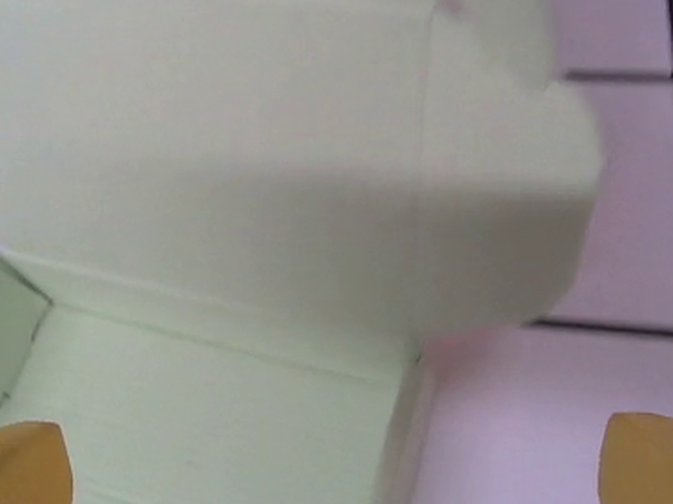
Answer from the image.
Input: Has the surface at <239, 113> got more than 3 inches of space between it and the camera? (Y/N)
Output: Y.
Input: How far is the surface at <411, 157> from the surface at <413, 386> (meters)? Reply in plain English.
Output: Measured in 3D, the distance from the surface at <411, 157> to the surface at <413, 386> is 0.103 meters.
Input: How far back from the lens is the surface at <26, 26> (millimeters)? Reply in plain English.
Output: The range from the camera to the surface at <26, 26> is 166 millimeters.
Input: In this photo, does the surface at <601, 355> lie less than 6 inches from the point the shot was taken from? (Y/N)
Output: N.
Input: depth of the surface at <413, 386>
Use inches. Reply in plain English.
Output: The distance between the lens and the surface at <413, 386> is 9.4 inches.
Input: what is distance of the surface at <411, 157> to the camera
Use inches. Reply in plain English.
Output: The range from the camera to the surface at <411, 157> is 6.3 inches.
